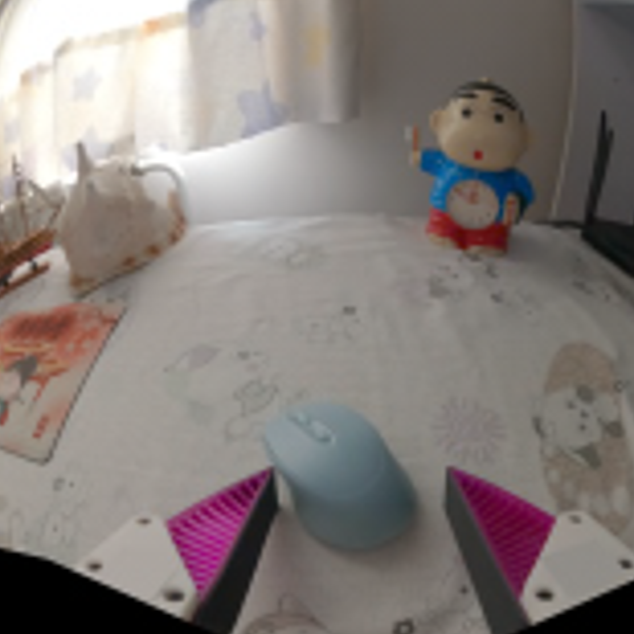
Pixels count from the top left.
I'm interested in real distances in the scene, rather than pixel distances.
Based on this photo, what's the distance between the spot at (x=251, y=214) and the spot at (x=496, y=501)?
approx. 0.754 m
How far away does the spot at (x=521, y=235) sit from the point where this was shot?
approx. 0.461 m
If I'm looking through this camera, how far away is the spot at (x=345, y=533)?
approx. 0.155 m
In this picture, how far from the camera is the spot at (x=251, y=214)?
approx. 0.768 m
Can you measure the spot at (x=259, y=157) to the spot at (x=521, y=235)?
approx. 0.527 m
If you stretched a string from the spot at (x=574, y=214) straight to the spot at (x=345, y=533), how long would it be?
approx. 0.820 m
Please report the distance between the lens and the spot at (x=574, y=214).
approx. 0.635 m
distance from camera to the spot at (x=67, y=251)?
approx. 0.394 m
